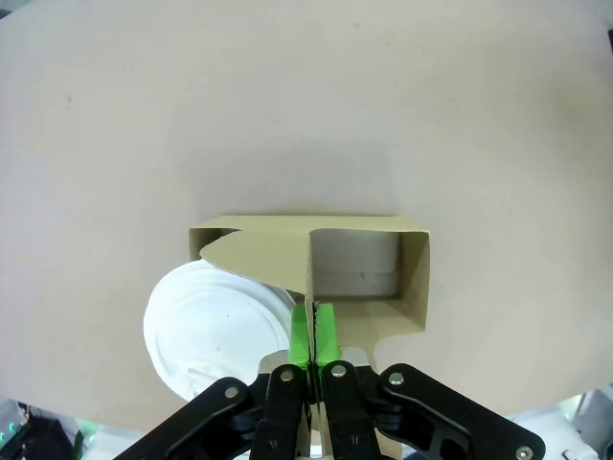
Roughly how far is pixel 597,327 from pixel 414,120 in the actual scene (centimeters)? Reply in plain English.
My estimate is 40.5 cm.
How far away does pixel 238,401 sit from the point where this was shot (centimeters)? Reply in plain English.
Approximately 9.2 cm.
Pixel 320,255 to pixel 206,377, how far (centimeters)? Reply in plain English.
20.0 cm or so.
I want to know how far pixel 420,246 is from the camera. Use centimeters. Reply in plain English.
31.4 cm, roughly.
